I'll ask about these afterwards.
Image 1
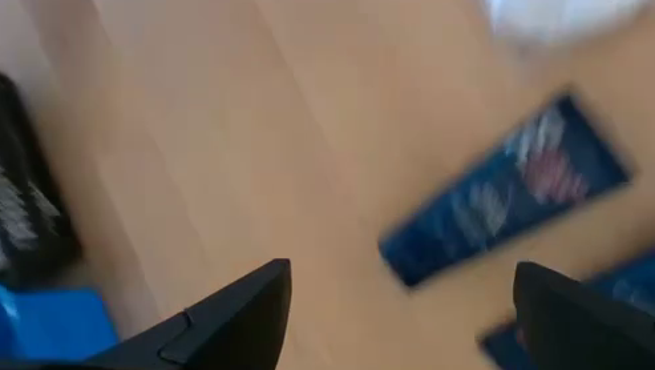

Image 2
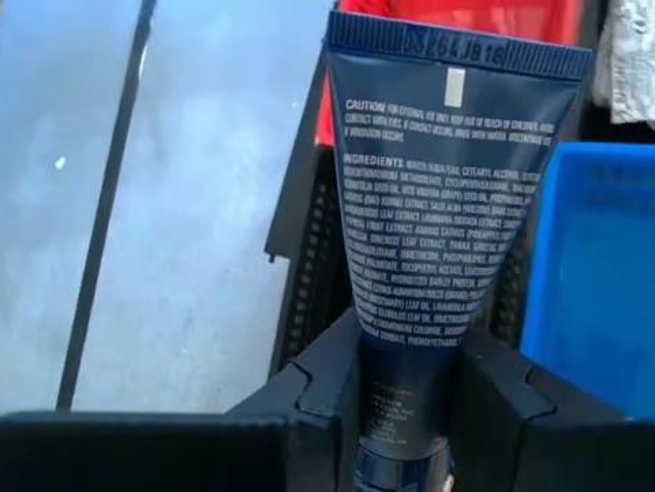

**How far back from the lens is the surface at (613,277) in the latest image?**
approximately 20.5 cm

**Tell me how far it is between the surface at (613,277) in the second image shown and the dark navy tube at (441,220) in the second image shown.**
approximately 18.0 cm

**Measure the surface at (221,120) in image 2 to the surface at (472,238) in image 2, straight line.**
approximately 143.8 cm

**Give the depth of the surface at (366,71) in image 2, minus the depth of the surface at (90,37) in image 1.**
-21.6 cm

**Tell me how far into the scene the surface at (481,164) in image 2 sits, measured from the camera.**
approximately 6.9 cm

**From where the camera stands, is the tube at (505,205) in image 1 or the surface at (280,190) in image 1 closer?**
the tube at (505,205) in image 1

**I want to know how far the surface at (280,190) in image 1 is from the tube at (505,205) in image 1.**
approximately 11.4 cm

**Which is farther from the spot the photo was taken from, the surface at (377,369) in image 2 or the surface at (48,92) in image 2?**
the surface at (48,92) in image 2

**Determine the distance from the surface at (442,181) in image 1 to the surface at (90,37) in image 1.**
approximately 23.7 cm

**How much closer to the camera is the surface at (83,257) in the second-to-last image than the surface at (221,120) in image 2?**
112.6 cm

